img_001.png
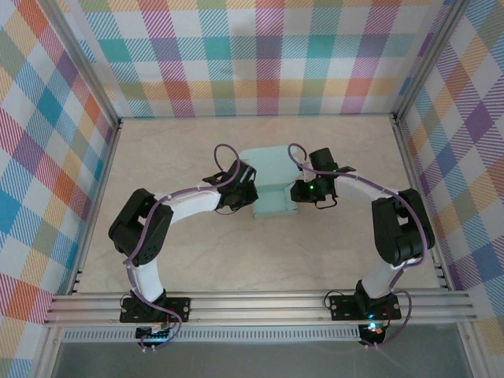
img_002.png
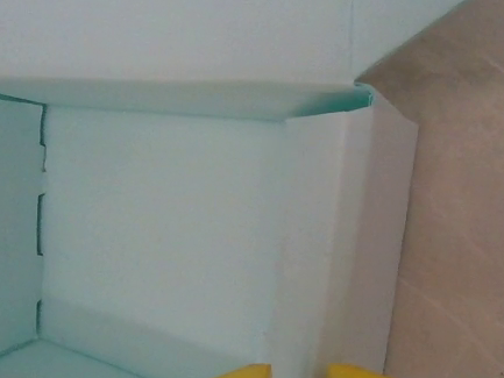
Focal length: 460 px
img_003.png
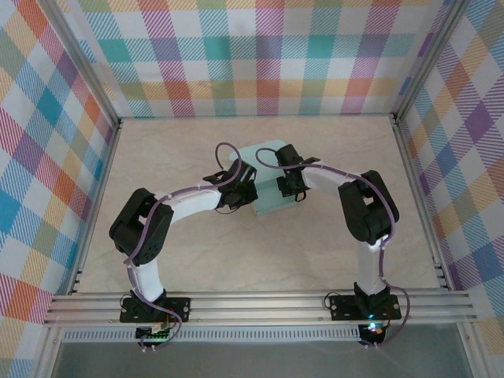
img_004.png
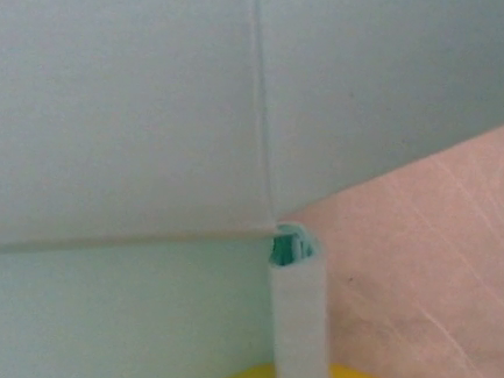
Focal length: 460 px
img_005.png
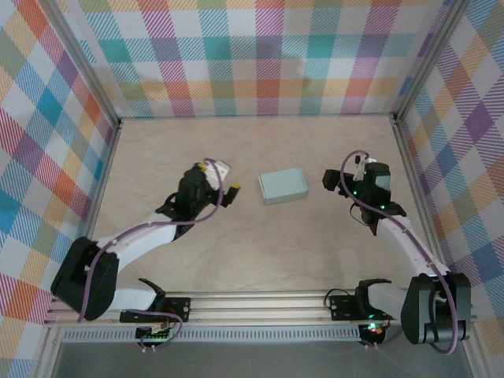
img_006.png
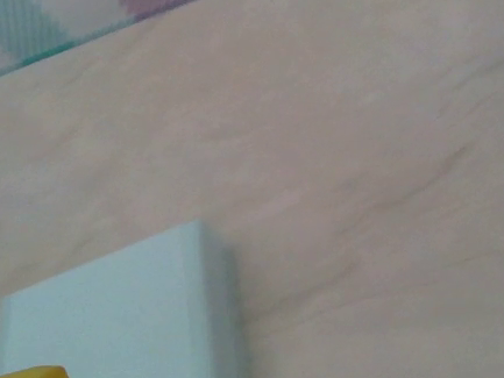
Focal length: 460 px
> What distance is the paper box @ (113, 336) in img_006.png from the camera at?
25.8 centimeters
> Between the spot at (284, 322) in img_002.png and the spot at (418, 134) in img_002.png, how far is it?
6.2 centimeters
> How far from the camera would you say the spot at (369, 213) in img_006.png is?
27.1 centimeters
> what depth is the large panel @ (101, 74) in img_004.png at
9.9 centimeters
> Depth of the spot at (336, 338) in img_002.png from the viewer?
9.3 centimeters
